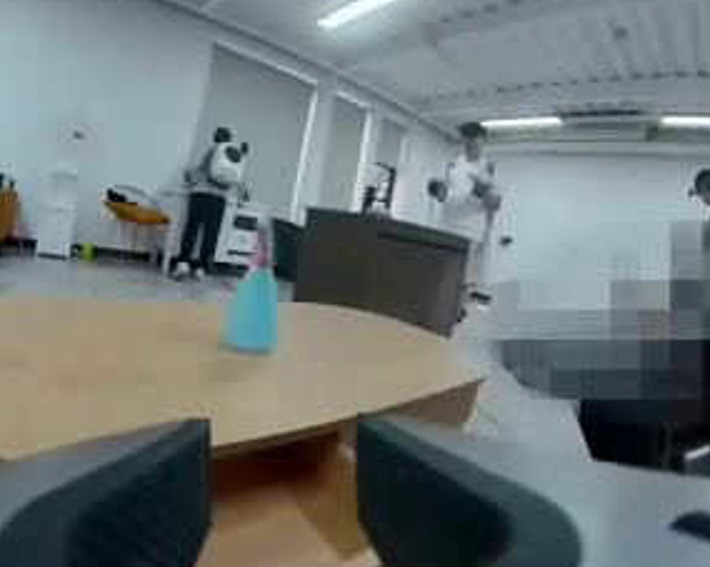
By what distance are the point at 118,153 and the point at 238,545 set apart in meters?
3.610

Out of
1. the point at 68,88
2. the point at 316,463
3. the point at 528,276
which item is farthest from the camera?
the point at 528,276

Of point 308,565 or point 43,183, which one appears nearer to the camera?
point 308,565

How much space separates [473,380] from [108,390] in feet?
1.789

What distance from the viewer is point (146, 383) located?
0.358m

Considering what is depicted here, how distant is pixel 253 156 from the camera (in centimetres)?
396.9

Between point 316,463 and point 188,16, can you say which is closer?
point 316,463

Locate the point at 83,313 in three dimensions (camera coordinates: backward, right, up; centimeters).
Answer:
(-49.8, -42.0, -5.7)

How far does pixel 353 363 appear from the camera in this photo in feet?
1.970

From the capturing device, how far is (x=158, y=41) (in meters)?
2.879

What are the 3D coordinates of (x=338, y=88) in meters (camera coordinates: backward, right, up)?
(-4.555, -0.146, 2.545)

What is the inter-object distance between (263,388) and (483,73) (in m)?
4.819

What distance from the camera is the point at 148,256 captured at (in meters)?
3.324

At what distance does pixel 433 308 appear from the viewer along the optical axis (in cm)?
188.3

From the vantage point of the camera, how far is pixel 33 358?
320mm

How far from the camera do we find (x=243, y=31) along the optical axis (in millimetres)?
3490

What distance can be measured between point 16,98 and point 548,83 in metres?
5.563

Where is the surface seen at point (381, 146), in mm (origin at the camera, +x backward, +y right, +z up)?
(-5276, 421, 1977)

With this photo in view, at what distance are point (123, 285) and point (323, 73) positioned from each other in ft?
11.995

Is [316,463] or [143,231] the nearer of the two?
[316,463]

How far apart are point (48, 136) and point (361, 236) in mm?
2996

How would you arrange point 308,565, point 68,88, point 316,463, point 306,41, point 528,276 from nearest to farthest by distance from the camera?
point 308,565 < point 316,463 < point 68,88 < point 306,41 < point 528,276

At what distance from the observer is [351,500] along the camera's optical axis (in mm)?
397
